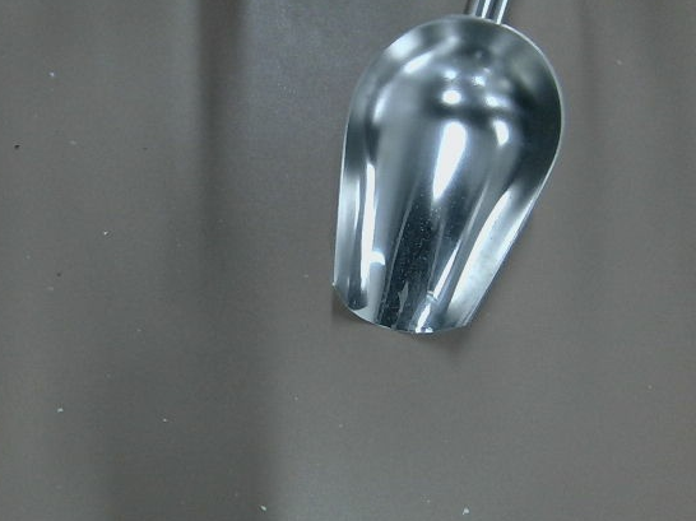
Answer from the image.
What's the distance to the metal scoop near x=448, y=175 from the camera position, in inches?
11.1 in

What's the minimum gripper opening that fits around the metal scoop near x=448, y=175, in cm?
9.4 cm

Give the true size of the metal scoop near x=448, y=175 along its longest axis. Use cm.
14.9 cm

